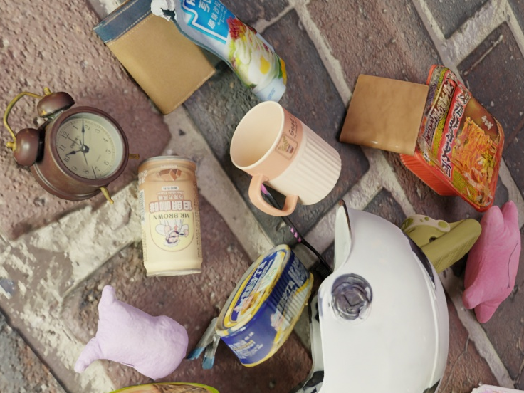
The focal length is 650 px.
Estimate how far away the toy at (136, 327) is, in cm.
62.9
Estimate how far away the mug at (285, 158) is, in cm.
74.4
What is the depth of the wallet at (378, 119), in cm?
87.9
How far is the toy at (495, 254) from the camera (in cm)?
99.4
